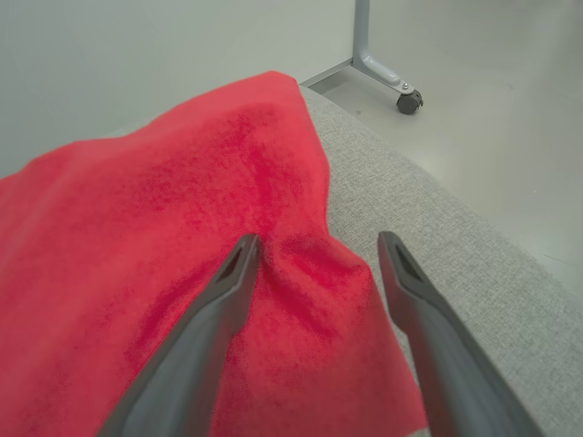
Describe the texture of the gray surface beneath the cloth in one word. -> Speckled
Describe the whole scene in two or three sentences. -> A crumpled red cloth lies on a gray, fabric-like surface, with two dark gripper fingers reaching in from the bottom of the view. Behind it is a pale, smooth floor, where a metal leg with a dark wheel stands near the top. A plain light panel or wall fills the upper left.
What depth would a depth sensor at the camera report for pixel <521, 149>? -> roughly 71.6 centimeters
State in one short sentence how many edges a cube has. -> A cube has twelve edges.
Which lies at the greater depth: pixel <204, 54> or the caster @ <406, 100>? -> the caster @ <406, 100>
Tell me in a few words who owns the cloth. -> Can't tell from the photo.
